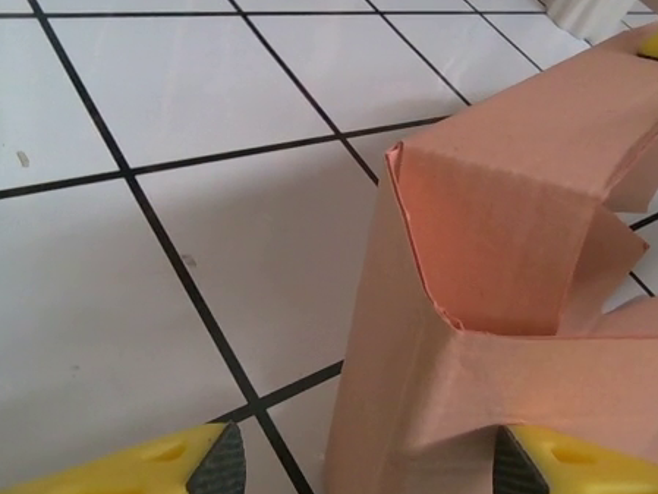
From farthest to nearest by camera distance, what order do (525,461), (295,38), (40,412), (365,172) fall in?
(295,38) > (365,172) > (40,412) > (525,461)

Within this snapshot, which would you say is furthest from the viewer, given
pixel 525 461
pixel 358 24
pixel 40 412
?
pixel 358 24

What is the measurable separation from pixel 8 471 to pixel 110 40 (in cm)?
18.9

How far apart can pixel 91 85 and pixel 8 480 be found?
156 mm

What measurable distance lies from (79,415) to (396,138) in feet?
0.620

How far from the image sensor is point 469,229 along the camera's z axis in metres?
0.099

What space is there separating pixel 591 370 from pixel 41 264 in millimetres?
160

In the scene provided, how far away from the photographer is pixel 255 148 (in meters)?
0.247

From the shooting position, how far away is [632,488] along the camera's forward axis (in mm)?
68

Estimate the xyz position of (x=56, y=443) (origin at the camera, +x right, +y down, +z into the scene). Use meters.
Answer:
(-0.069, 0.050, 0.150)

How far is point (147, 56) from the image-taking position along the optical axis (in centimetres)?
26.2

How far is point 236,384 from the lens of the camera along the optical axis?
17.6 cm

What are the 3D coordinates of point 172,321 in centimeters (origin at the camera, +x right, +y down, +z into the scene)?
(-4.8, 2.3, 18.2)

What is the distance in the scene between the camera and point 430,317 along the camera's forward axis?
0.082 meters

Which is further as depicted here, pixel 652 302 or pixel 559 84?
pixel 652 302

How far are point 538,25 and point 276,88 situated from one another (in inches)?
10.83

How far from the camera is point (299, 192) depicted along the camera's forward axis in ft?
0.780

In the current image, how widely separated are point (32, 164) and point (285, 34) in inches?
6.30

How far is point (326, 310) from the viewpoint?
20.4 centimetres

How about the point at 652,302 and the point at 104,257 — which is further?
the point at 652,302

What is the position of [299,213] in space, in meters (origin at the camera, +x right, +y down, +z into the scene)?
(-0.011, -0.013, 0.230)

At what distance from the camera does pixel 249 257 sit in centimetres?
20.8
